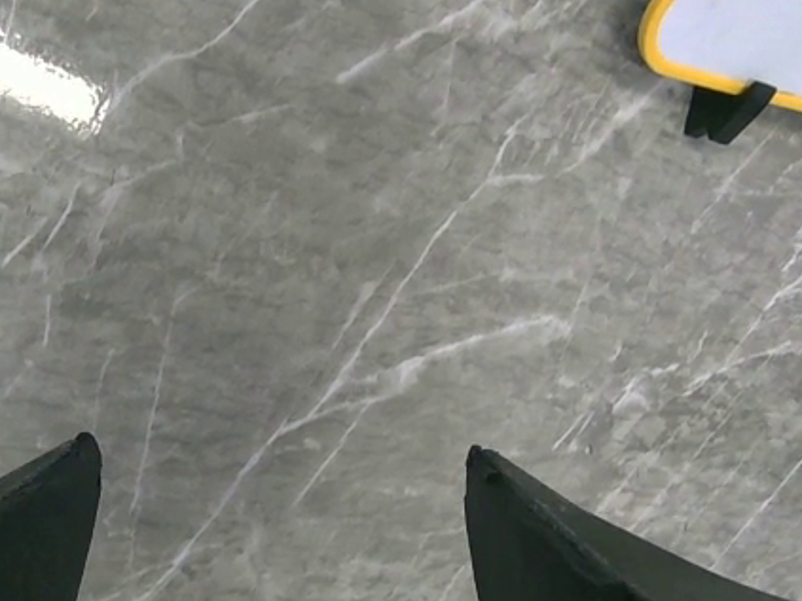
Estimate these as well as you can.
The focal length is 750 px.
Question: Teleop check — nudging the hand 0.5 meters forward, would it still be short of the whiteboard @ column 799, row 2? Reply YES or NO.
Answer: NO

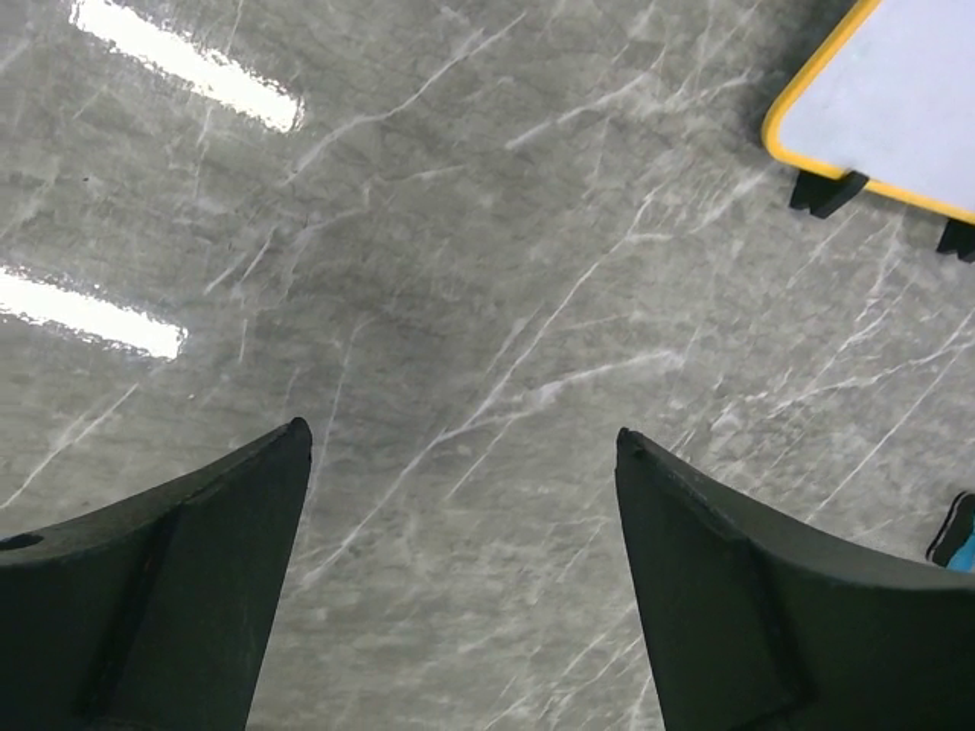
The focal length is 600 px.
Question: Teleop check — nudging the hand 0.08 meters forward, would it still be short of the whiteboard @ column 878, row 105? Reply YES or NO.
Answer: YES

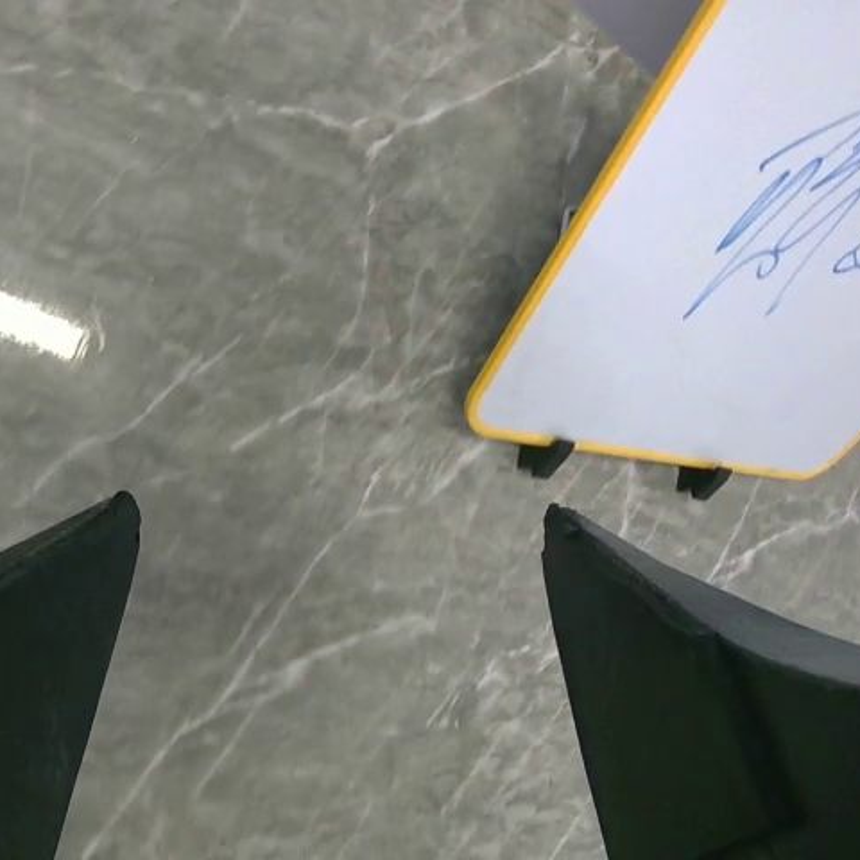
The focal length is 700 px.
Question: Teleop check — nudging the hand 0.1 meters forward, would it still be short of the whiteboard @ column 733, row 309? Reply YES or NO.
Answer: YES

